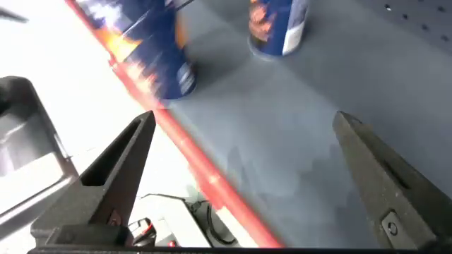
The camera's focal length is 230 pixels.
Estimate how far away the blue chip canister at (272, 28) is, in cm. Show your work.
Actual size ≈ 6.0 cm
Edges: (249, 28), (303, 28)
Size in pixels = 303 − 249 = 54 px
Depth = focal length × actual size / size in pixels = 230 × 6.0 / 54 = 25.6 cm
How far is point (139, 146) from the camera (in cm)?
10.4
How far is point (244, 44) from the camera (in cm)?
31.0
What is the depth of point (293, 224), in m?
0.216
